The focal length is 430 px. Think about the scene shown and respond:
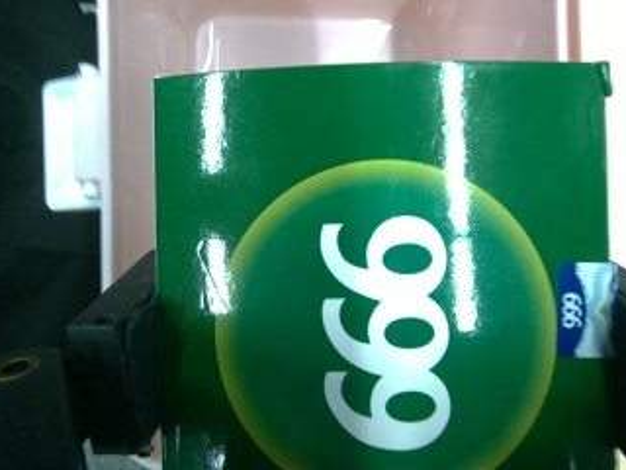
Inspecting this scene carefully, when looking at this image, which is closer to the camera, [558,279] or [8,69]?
[558,279]

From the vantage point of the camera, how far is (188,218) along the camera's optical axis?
0.069 meters

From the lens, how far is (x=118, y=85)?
0.141 m

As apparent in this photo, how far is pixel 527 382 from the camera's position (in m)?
0.066

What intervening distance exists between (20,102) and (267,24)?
0.157 metres

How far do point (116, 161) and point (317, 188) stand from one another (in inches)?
3.75

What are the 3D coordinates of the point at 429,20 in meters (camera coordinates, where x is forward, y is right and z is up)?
(0.267, 0.074, 0.137)

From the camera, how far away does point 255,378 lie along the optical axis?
0.068 metres

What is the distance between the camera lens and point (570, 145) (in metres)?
0.065

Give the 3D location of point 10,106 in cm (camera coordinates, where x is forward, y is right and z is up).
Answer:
(26.3, -18.3, 7.8)

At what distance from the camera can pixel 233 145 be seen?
6.8cm

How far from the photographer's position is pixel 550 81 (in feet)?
0.212

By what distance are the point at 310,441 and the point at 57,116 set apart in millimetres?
143

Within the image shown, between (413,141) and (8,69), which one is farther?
(8,69)

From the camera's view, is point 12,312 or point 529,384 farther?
point 12,312

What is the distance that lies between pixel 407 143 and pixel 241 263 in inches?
1.26

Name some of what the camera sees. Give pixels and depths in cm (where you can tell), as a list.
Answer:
- green carton (376, 275): 6.6 cm
- pink box (151, 40)

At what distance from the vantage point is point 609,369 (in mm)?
67
